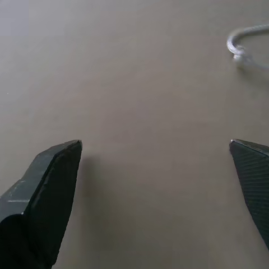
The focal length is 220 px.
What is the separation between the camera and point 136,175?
101mm

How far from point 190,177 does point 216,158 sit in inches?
0.60

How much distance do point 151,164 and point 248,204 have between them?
0.142ft

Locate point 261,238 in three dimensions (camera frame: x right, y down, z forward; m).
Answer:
(0.048, 0.040, 0.083)

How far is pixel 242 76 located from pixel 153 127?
6.3 cm

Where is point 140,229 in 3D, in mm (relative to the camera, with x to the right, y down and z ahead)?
(3, 38, 87)

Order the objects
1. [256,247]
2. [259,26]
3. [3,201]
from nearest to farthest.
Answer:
1. [3,201]
2. [256,247]
3. [259,26]

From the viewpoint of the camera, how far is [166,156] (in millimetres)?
105

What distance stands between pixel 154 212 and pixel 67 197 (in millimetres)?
36

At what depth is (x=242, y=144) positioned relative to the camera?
0.09 meters

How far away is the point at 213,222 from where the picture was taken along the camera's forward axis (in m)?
0.09

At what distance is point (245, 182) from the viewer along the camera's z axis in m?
0.09

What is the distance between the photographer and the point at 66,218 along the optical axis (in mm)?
76

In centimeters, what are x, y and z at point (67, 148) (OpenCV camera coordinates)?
(-2.5, 0.5, 8.3)

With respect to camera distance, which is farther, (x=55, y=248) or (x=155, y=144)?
(x=155, y=144)

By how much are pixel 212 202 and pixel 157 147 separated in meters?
0.04

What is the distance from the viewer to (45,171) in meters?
0.07

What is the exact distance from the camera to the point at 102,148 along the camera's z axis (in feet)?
0.36

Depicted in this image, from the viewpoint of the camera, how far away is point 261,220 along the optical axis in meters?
0.08

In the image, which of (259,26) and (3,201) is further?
(259,26)

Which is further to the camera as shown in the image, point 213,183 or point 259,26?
point 259,26

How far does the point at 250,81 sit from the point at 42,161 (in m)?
0.12

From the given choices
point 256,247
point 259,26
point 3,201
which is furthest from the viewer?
point 259,26
